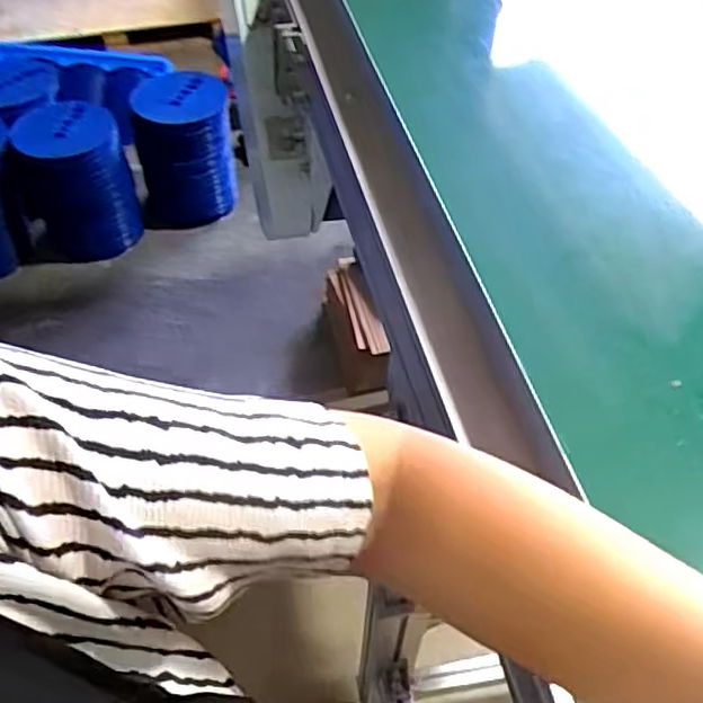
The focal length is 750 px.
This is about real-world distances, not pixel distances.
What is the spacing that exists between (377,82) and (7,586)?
0.548 meters

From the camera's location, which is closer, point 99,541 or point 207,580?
point 99,541

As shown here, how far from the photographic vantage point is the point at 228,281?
4.697 ft

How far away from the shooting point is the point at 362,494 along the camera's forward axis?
0.313 meters

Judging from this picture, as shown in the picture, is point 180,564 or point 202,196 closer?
point 180,564

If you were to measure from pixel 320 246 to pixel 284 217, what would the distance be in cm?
48.3

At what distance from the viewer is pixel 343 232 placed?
4.633 ft

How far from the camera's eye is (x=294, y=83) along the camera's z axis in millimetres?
822

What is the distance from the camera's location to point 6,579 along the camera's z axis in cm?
21.5

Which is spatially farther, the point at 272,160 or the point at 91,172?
the point at 91,172

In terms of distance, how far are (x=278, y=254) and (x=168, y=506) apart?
121.0 centimetres

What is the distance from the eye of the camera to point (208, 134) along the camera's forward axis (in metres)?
1.403

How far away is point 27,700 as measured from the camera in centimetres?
22.8

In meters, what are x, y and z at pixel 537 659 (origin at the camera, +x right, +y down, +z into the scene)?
(0.077, 0.126, 0.306)

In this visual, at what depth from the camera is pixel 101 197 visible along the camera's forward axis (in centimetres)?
140.7

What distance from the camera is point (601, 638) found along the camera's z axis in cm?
27.7

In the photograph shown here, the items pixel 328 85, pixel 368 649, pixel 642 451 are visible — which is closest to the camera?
pixel 642 451

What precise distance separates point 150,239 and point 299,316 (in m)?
0.347

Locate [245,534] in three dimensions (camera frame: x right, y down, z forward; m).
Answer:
(-0.039, 0.068, 0.276)

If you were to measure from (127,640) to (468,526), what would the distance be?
13.5cm

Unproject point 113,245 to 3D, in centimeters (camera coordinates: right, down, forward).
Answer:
(-47.6, -21.2, 148.7)

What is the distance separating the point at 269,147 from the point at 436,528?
0.688m

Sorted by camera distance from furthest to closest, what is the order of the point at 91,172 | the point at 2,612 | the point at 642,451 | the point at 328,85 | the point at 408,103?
the point at 91,172 > the point at 408,103 > the point at 328,85 > the point at 642,451 > the point at 2,612
